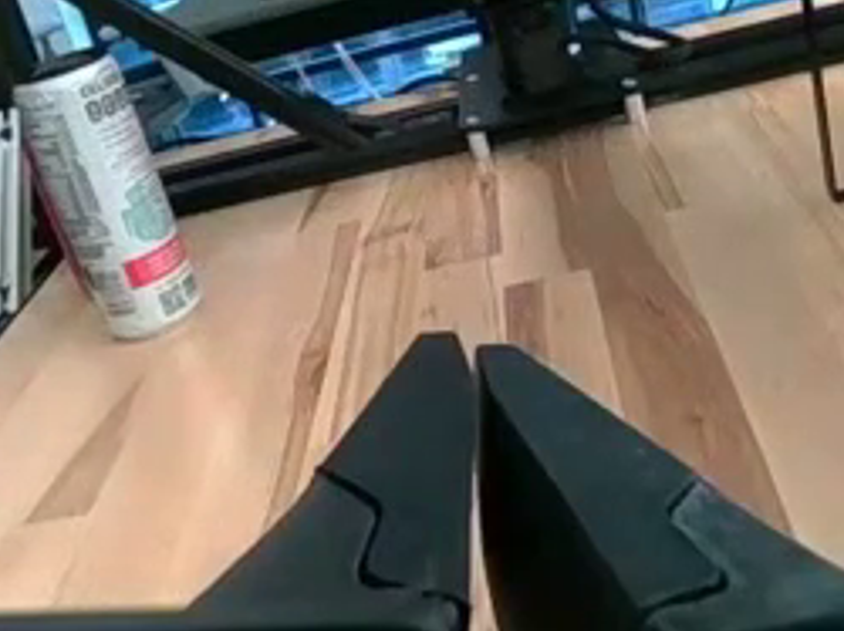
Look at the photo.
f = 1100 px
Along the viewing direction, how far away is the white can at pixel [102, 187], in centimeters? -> The depth of the white can at pixel [102, 187] is 58.3 centimeters.
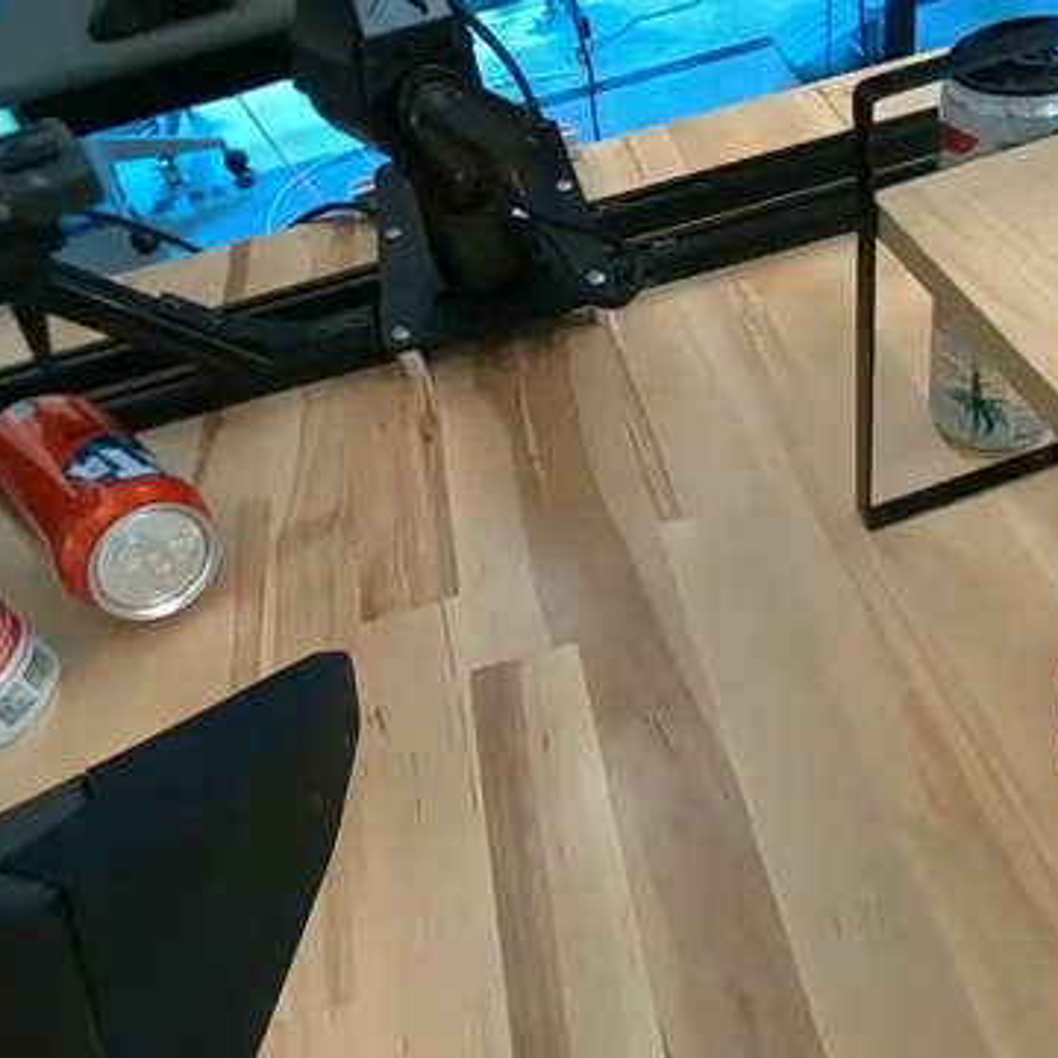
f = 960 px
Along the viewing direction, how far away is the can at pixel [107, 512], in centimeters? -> The depth of the can at pixel [107, 512] is 38.4 centimeters.
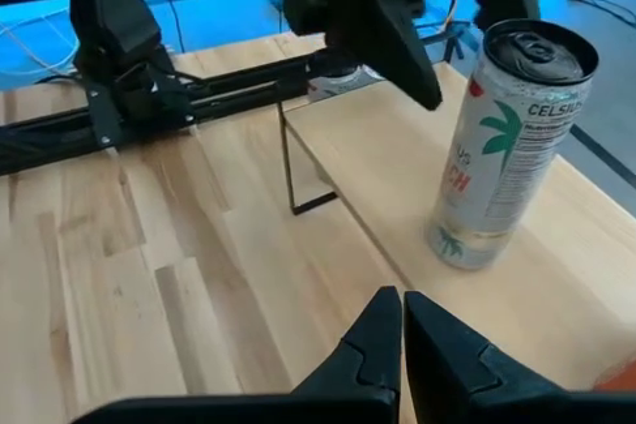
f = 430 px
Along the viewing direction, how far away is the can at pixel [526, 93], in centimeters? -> The depth of the can at pixel [526, 93] is 19.5 centimeters.
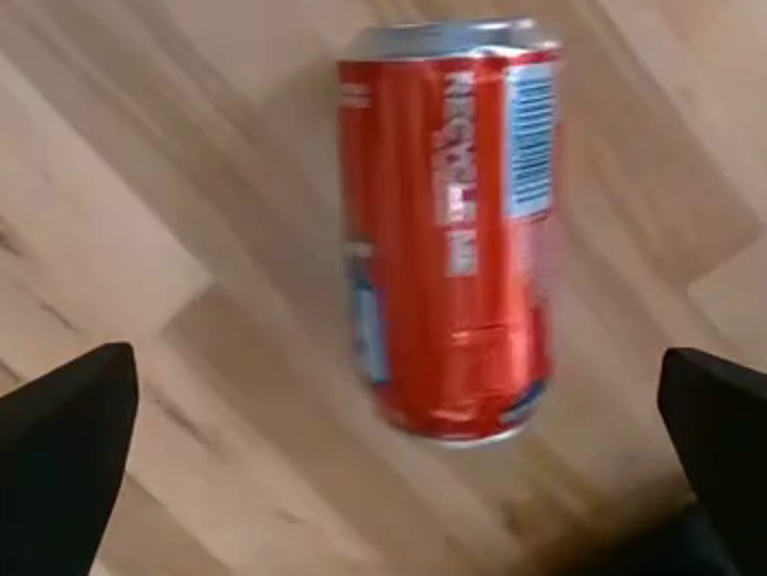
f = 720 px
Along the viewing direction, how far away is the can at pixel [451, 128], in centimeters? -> The depth of the can at pixel [451, 128] is 18.4 centimeters.
